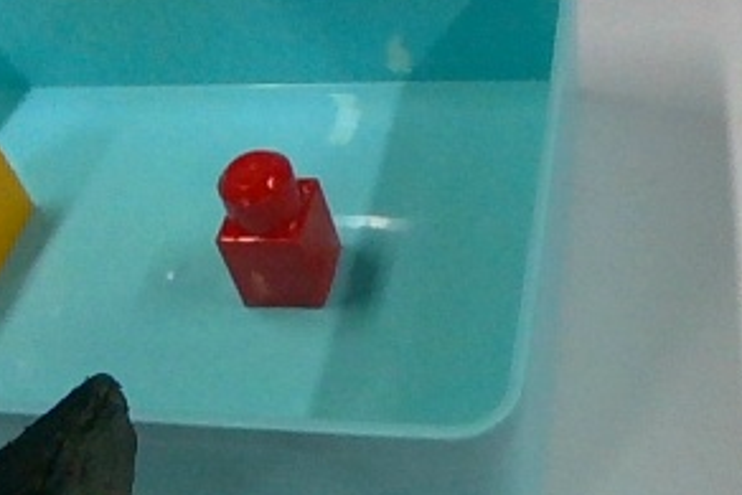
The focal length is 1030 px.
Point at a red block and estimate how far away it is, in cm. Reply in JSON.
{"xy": [280, 242], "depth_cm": 34.7}
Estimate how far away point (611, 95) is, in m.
0.43
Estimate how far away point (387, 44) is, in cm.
43.8
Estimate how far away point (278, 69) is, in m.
0.45
